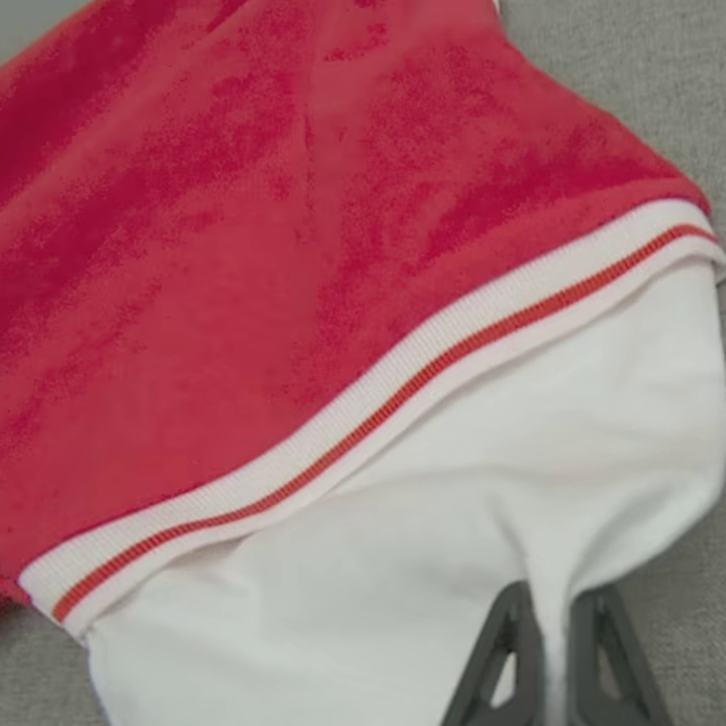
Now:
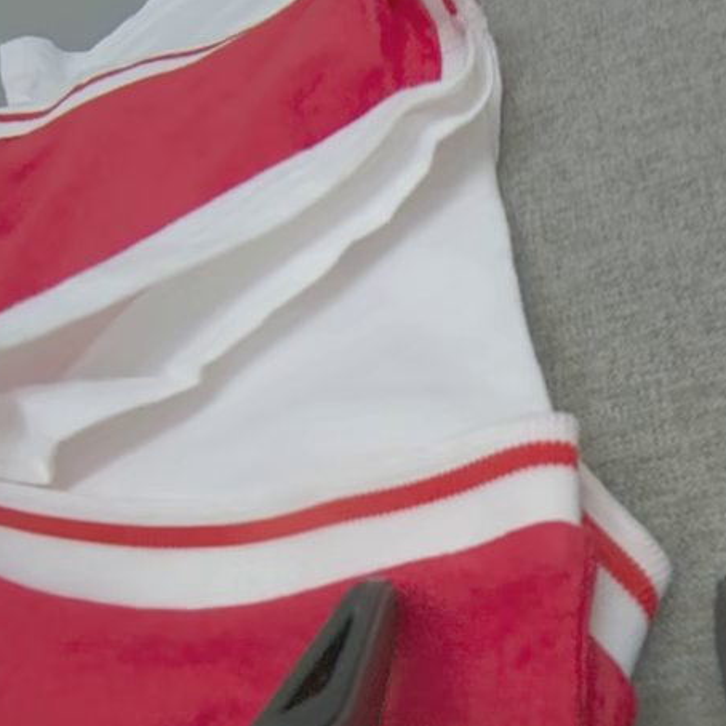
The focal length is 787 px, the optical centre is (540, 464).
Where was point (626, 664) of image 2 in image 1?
moved
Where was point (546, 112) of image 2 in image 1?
[605, 45]
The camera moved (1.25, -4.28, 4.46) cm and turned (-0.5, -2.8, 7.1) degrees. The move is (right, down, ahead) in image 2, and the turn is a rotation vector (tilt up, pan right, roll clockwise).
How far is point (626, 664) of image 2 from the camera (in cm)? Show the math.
Same point in image 1: it moved, so can't triangulate
Depth by eye ≈ 10.2 cm
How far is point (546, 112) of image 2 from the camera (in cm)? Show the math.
Same point in image 1: (605, 45)
Lens distortion: small
With the camera's turn undone = (605, 45) rotated by (0.5, 2.8, -7.1) degrees = (591, 27)
Disparity in y = 27 − 112 = -85 px
Pixels from centre = 27 − 464 = -437 px
Depth = (focal length × move down − pixels from centre × move ahead) ÷ disparity = (787 × (-4.28) − (-437) × 4.46) ÷ (-85) = (-3368.36 − (-1949.02)) ÷ (-85) = -1419.34 ÷ (-85) = 16.7 cm
